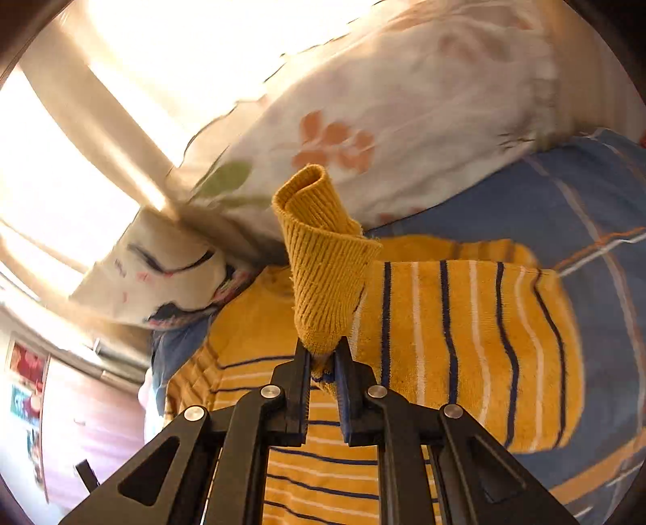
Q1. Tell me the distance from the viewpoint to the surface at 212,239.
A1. 37.7 centimeters

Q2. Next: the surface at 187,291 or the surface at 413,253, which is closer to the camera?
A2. The surface at 413,253

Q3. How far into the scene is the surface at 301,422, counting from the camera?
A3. 6.9 centimeters

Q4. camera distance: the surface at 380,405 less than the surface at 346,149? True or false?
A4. True

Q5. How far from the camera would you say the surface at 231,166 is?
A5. 25.5 centimeters

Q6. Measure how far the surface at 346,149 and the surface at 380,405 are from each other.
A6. 24.2 centimeters

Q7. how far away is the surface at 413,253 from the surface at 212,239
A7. 30.1 centimeters

